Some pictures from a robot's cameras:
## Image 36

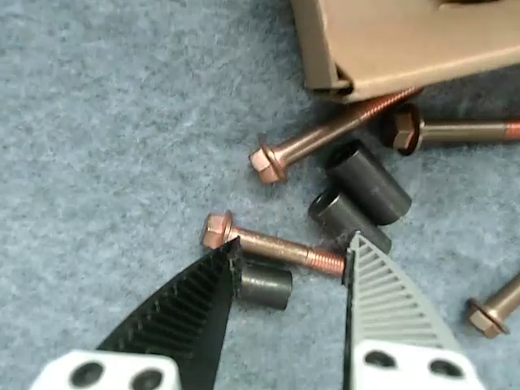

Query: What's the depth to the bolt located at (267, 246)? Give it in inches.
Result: 6.1 in
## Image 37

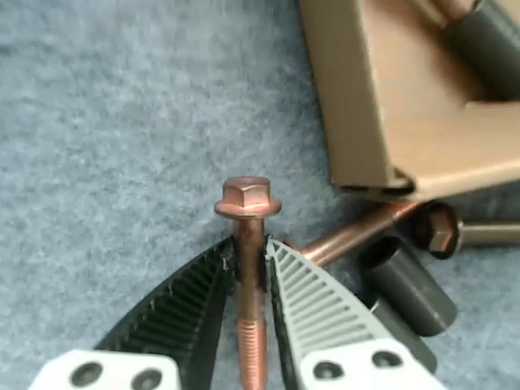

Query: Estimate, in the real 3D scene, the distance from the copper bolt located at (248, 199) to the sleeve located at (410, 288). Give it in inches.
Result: 2.6 in
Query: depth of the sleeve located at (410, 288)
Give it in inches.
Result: 5.1 in
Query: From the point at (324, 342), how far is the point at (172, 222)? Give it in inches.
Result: 2.9 in
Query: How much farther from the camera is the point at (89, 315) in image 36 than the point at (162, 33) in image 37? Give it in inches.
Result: 1.6 in
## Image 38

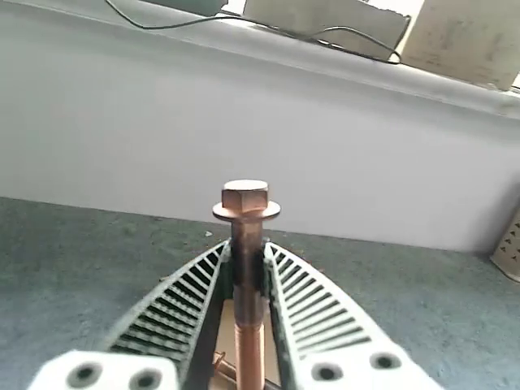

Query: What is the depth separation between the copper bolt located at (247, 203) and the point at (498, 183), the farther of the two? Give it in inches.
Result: 18.4 in
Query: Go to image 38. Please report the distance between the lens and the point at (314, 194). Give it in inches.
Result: 21.4 in
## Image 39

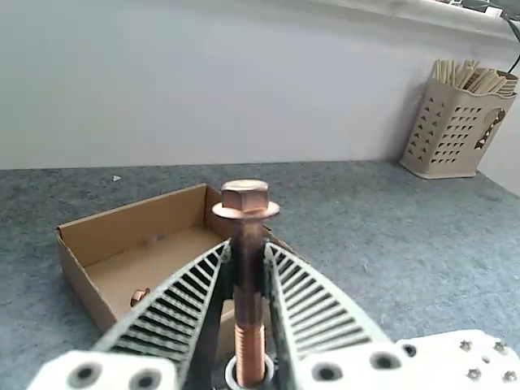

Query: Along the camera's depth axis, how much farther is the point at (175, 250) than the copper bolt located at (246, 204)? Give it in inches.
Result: 10.2 in
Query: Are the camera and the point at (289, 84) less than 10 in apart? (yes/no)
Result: no
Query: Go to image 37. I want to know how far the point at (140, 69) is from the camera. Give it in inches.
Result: 5.2 in
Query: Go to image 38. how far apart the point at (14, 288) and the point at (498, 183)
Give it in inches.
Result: 26.1 in
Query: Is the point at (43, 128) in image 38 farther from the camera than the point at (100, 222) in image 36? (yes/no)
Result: yes
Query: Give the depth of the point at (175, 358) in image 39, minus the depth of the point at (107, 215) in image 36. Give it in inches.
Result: -3.0 in
